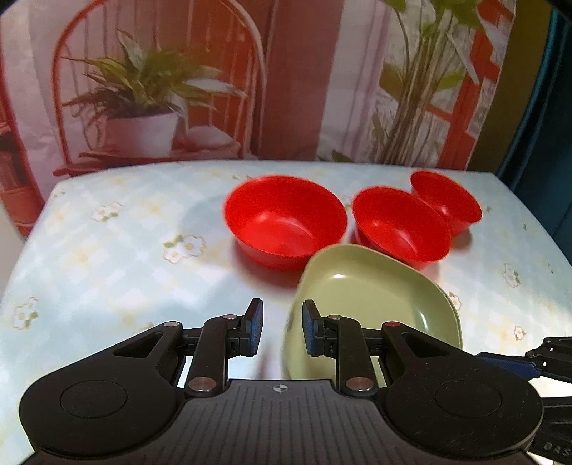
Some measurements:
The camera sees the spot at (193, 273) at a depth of 0.235 m.
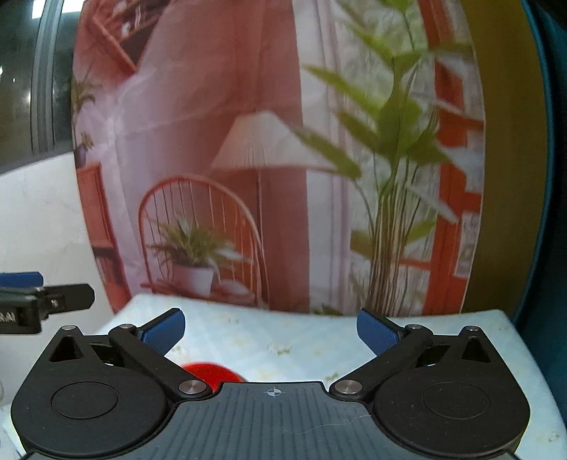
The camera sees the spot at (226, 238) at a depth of 0.659 m.
